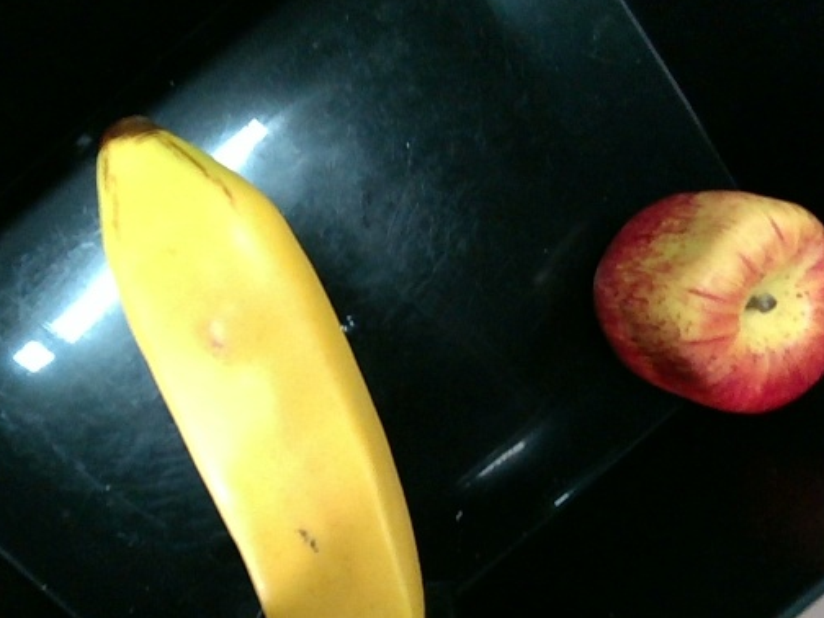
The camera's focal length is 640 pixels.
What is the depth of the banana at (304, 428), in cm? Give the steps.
Real size ≈ 3.5 cm
Endpoints: (195, 465), (374, 406)
Size in pixels = √((374 - 195)² + (465 - 406)²) = 188 px
Depth = focal length × real size / size in pixels = 640 × 3.5 / 188 = 11.9 cm
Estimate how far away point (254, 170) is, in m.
0.22
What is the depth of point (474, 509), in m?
0.25
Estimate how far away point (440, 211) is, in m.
0.23
